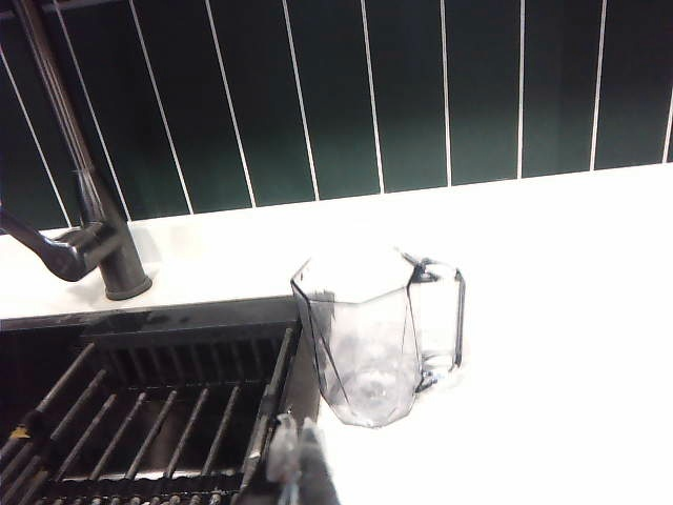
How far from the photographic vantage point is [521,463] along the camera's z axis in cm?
27.5

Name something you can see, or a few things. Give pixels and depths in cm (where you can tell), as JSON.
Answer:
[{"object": "rack", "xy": [137, 421], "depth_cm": 44.6}, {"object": "clear faceted mug", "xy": [369, 337]}]

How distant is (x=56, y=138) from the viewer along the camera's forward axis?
0.553 m

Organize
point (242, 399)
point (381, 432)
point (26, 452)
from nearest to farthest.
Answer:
point (381, 432), point (26, 452), point (242, 399)

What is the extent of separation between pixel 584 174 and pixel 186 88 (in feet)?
1.465

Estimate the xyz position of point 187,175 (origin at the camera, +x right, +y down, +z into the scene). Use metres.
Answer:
(-0.182, -0.089, 0.563)

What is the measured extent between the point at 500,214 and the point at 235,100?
1.058 ft

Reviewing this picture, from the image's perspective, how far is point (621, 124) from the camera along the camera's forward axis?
0.512 m

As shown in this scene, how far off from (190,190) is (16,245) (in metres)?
0.241

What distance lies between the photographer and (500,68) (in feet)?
1.628

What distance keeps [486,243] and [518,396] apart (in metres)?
0.241

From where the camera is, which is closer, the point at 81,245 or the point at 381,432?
the point at 381,432

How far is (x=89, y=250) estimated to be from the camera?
1.514 ft

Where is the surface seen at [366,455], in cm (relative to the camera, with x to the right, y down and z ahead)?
(1.5, 12.6, 29.7)

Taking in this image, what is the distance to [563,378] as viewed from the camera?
13.02 inches

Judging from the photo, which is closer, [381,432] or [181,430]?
[381,432]

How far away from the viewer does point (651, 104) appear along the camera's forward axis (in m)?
0.502

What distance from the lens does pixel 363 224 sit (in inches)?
22.22
